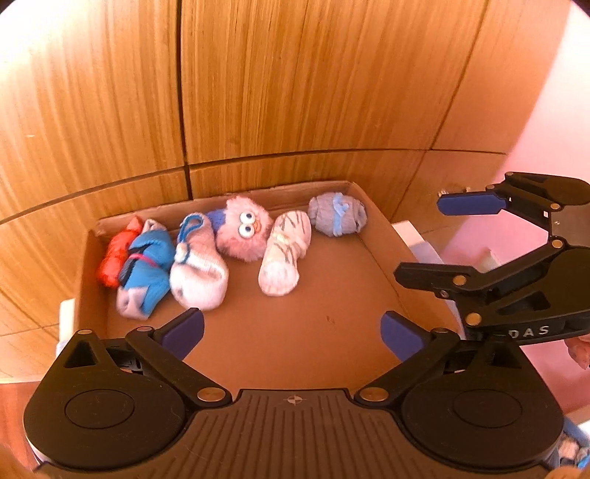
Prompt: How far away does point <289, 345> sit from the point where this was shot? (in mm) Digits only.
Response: 239

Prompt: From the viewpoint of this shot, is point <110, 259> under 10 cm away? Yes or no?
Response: no

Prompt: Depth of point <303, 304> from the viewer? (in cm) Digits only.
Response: 26.7

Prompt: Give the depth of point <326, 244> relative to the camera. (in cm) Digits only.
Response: 32.1

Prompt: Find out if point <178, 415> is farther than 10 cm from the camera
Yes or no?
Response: no

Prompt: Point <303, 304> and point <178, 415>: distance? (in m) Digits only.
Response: 0.221

